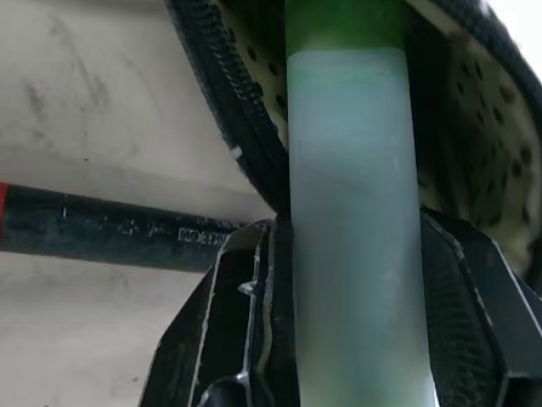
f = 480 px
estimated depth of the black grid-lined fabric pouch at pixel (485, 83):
9 centimetres
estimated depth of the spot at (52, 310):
12 centimetres
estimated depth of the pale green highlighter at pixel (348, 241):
8 centimetres
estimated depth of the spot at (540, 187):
9 centimetres
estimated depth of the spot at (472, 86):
9 centimetres
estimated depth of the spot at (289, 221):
9 centimetres
